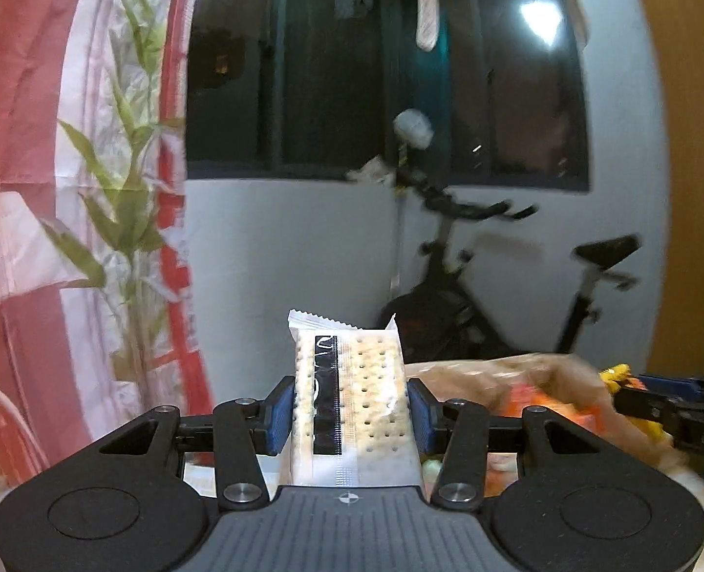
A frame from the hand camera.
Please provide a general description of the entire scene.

A black gripper with blue pads holds a clear packet of crackers in the foreground. Behind it are an open brown bag with colourful contents, an exercise bike and dark windows set in a pale wall. A red and white curtain printed with green leafy stems hangs on the left.

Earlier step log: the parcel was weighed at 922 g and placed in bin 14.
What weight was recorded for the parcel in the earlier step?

The recorded weight of the parcel was 922 g.

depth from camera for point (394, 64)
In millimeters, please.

~1725 millimeters

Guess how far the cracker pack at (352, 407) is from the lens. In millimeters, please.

~123 millimeters

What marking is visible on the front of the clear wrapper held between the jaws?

A black vertical band with white markings

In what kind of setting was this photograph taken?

An indoor room

